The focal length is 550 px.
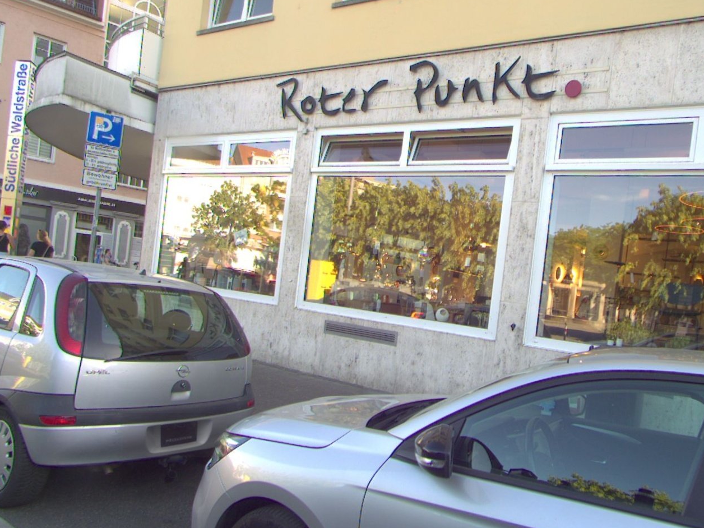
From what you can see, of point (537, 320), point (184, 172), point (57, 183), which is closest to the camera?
point (537, 320)

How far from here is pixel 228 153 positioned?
9.68 meters

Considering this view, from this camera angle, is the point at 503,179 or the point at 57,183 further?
the point at 57,183

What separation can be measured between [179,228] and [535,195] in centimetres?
711

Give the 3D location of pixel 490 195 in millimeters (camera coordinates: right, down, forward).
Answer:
(3287, -1566, 12854)

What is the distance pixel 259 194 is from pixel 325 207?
24.7 ft

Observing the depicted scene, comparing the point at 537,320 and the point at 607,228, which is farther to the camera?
the point at 607,228

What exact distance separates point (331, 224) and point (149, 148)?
17.4ft

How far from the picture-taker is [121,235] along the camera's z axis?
89.5 ft

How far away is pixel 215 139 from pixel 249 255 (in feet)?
6.78

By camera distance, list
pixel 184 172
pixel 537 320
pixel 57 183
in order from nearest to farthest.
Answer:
pixel 537 320, pixel 184 172, pixel 57 183

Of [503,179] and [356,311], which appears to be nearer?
[503,179]

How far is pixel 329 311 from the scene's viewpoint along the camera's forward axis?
8053 millimetres

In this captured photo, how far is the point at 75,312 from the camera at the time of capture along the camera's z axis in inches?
141

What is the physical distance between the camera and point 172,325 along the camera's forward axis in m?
3.90

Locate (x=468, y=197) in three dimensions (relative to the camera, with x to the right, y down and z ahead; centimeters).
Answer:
(264, -145, 1233)

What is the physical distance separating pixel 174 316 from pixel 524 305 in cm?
391

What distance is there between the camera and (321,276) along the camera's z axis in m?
8.74

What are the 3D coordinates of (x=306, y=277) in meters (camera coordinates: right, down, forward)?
(-0.65, 0.20, 8.42)

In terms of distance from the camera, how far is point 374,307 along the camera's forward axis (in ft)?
30.6

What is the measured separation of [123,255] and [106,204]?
2.30 metres

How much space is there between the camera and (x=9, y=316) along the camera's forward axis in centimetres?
389

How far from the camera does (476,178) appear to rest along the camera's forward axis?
6.95m
